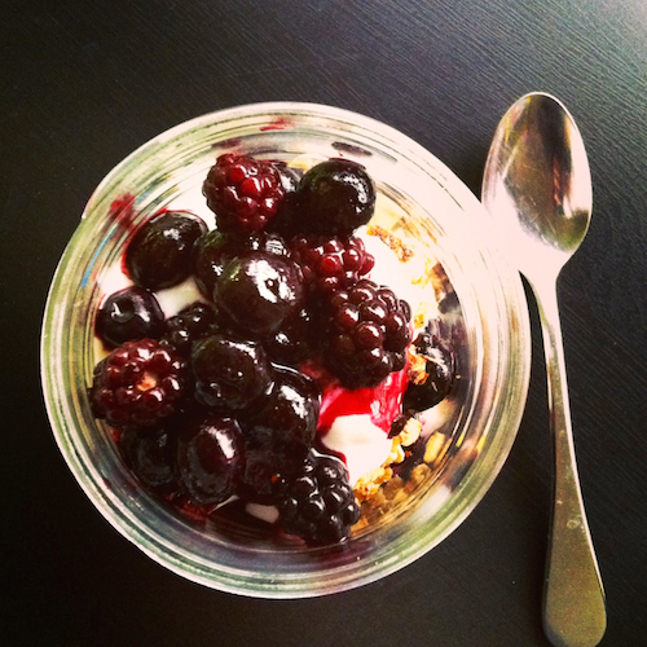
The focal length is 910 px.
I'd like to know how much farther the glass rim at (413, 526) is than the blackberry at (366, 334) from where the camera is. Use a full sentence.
The depth gap between the blackberry at (366, 334) and the farther glass rim at (413, 526) is 26 millimeters.
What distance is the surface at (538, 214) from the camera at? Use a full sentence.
Measured from the camera, the surface at (538, 214) is 220 millimeters away.
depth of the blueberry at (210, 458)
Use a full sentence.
The depth of the blueberry at (210, 458) is 166 millimeters.
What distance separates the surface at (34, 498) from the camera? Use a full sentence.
The estimated depth of the surface at (34, 498) from the camera is 210 millimeters.
